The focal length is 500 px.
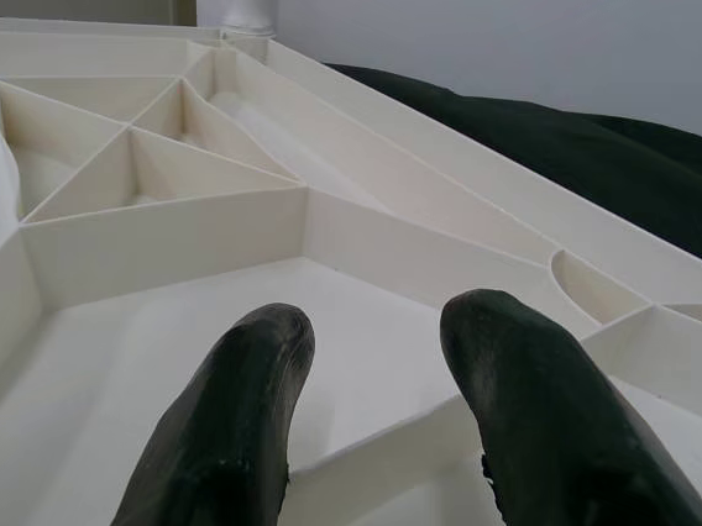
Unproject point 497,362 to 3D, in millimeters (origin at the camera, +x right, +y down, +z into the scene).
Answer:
(22, 15, 77)

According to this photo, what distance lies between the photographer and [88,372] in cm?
13.9

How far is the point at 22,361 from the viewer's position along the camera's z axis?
0.14 metres

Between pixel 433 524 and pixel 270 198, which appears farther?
pixel 270 198

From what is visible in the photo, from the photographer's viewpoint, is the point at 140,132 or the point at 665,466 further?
the point at 140,132

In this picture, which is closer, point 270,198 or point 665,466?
point 665,466

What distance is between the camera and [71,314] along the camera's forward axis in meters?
0.15

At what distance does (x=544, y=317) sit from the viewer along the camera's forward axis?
8.5 centimetres

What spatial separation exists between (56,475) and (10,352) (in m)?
0.04

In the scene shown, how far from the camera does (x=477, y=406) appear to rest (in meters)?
0.09

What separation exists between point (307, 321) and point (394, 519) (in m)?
0.05

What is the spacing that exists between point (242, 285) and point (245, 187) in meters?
0.04

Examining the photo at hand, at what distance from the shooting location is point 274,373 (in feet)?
0.23

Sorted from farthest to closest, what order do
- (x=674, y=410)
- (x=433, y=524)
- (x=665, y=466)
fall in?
(x=674, y=410) > (x=433, y=524) > (x=665, y=466)

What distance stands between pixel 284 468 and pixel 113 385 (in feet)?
0.28

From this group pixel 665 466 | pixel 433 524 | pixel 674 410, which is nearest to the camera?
pixel 665 466

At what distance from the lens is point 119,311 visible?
16.2 centimetres

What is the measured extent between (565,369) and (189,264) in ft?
0.47

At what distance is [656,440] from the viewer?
6.3 centimetres

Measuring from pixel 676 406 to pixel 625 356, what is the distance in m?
0.02

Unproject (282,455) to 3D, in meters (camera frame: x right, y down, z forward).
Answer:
(-0.010, 0.027, 0.070)

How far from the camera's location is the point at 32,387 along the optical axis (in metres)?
0.13

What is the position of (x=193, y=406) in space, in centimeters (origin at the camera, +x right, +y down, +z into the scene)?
(-2.0, 1.9, 6.4)
